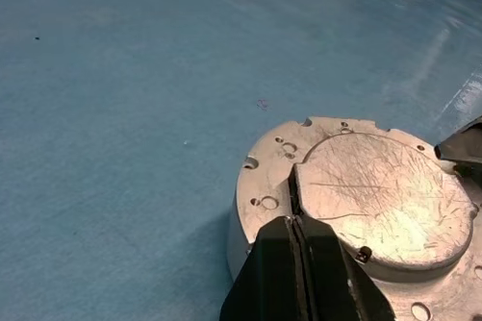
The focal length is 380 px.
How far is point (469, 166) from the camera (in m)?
0.135
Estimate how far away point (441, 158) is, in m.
0.137
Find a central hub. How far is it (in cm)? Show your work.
Pixel: (383, 191)
Opposite edges: (324, 139), (456, 261)
Apparent size = sqrt((456 - 324)^2 + (261 - 139)^2) = 180 px
Real size ≈ 5.5 cm
Distance = focal length * real size / apparent size = 380 * 5.5 / 180 = 11.6 cm
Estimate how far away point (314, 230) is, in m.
0.084
